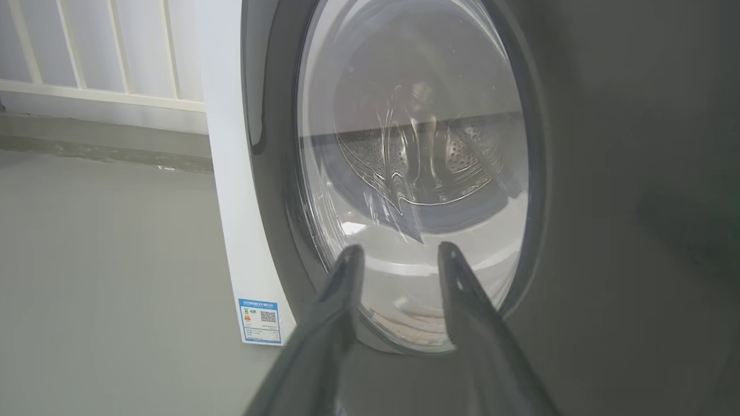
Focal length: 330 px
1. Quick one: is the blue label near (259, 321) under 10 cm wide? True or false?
true
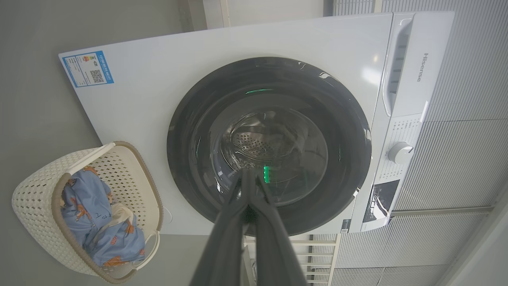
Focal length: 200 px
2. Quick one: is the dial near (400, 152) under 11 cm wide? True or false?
true
